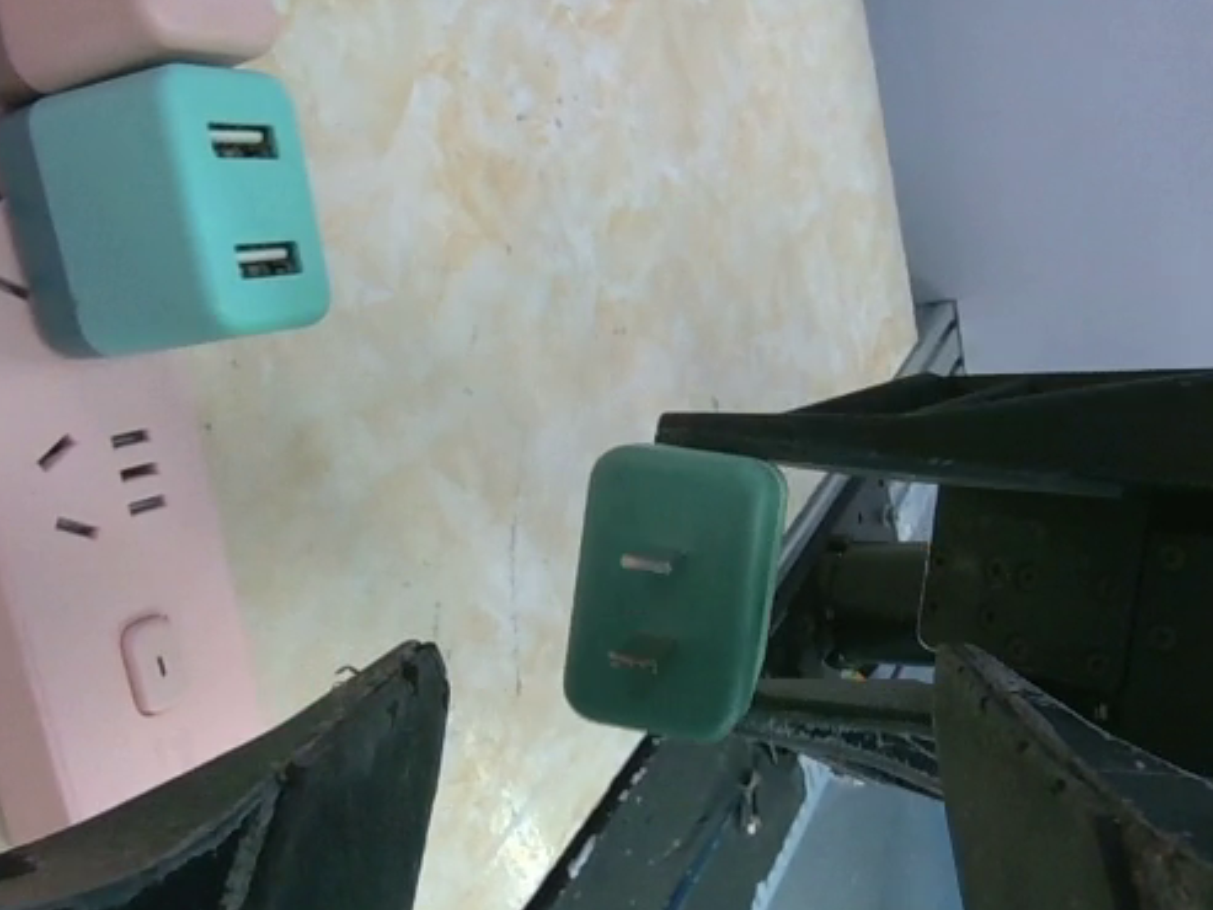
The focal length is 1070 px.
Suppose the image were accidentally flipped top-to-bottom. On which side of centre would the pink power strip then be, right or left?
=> left
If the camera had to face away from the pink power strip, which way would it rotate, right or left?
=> right
